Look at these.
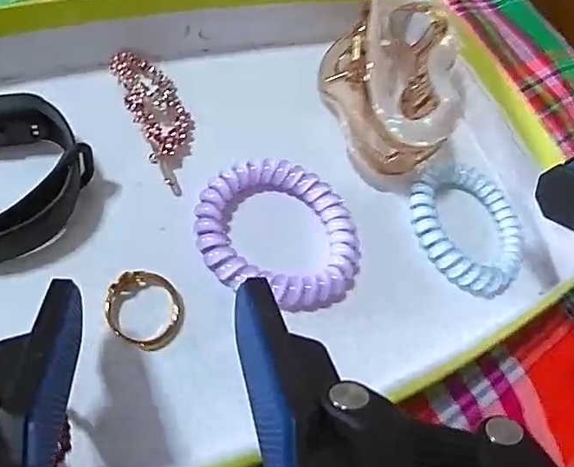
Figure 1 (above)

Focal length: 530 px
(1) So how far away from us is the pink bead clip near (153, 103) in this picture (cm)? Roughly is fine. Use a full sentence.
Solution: Seen from the camera, the pink bead clip near (153, 103) lies at a depth of 18cm.
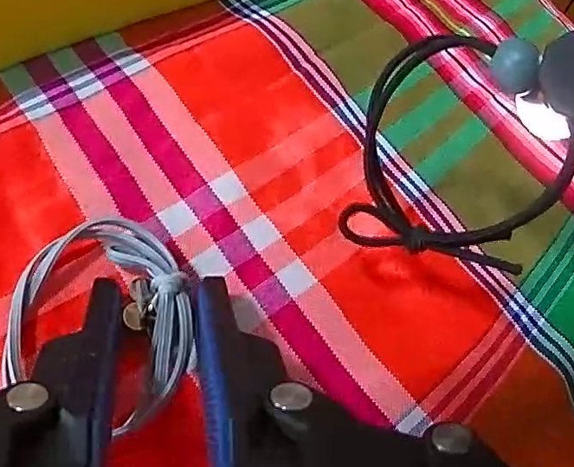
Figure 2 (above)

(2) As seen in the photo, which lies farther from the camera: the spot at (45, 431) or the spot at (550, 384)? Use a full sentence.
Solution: Of the two, the spot at (45, 431) and the spot at (550, 384), the farther is the spot at (550, 384).
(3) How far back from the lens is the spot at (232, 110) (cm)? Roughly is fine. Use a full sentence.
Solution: From where the picture was taken, the spot at (232, 110) is about 16cm away.
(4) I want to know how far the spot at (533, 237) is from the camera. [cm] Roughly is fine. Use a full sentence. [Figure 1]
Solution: From the look of it, the spot at (533, 237) is 21cm from the camera.
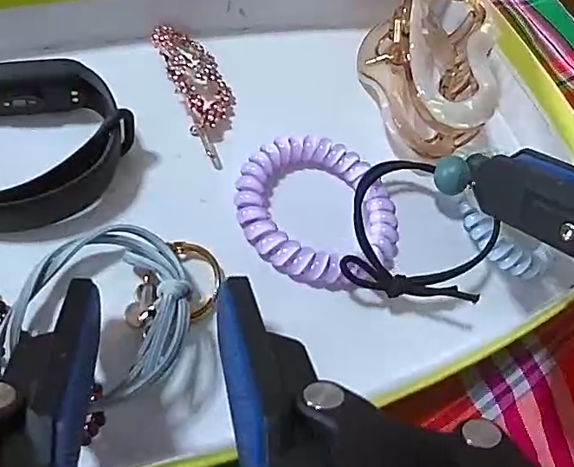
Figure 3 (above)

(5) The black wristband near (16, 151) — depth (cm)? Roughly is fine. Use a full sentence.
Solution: The black wristband near (16, 151) has a depth from the camera of 15cm.
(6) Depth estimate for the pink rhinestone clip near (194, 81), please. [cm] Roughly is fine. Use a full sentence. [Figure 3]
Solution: The estimated depth of the pink rhinestone clip near (194, 81) from the camera is 18cm.
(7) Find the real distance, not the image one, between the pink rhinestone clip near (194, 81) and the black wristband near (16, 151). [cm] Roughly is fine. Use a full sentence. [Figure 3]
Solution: A straight line from the pink rhinestone clip near (194, 81) to the black wristband near (16, 151) would be 7cm long.
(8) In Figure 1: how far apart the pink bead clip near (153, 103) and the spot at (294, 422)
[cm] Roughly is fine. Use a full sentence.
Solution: The straight-line distance between the pink bead clip near (153, 103) and the spot at (294, 422) is 14cm.
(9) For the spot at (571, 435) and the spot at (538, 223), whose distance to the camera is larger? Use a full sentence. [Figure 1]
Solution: Looking at the spot at (571, 435) and the spot at (538, 223), the one further back is the spot at (538, 223).
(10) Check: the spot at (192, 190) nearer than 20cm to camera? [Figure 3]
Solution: Yes.
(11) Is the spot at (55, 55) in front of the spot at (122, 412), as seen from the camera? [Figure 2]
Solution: No.
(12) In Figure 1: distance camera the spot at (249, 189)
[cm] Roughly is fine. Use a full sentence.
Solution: The depth of the spot at (249, 189) is 18cm.
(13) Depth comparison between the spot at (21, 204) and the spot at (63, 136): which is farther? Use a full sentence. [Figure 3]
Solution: Between the spot at (21, 204) and the spot at (63, 136), the one lying at greater depth is the spot at (63, 136).
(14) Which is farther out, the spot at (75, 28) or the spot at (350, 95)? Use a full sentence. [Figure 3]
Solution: In terms of distance to the camera, between the spot at (75, 28) and the spot at (350, 95) the larger belongs to the spot at (350, 95).
